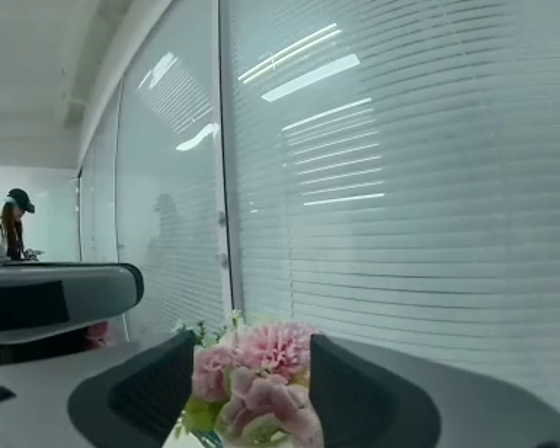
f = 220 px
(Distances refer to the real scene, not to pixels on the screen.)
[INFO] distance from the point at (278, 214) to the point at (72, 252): 406.1 centimetres
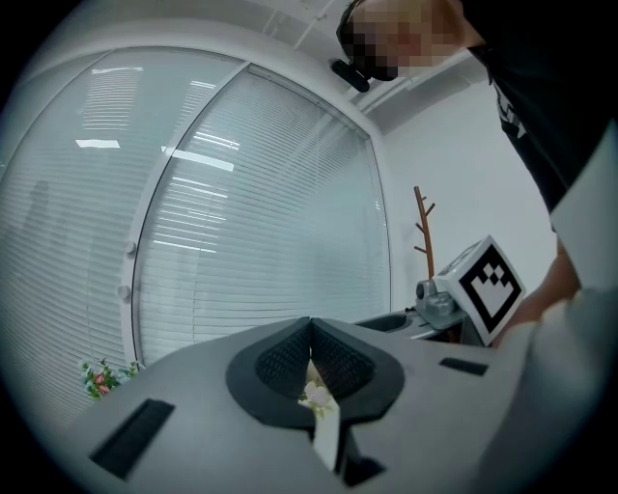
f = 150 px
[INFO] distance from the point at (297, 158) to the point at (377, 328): 65.7 centimetres
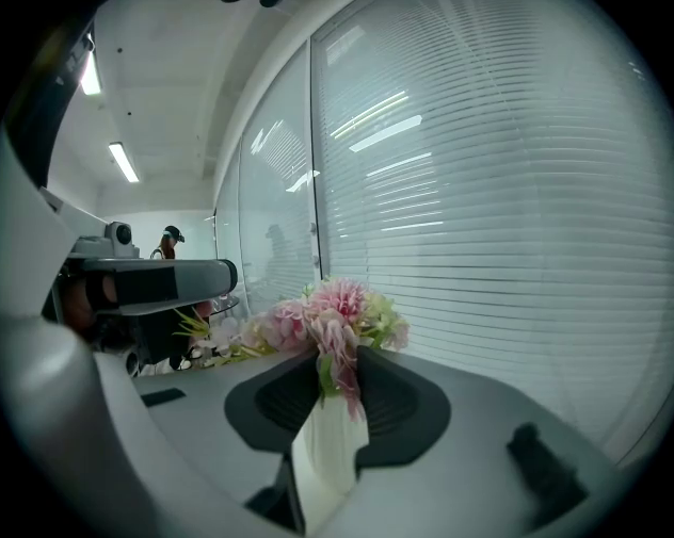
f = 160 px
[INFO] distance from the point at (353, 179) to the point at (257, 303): 108.5 centimetres
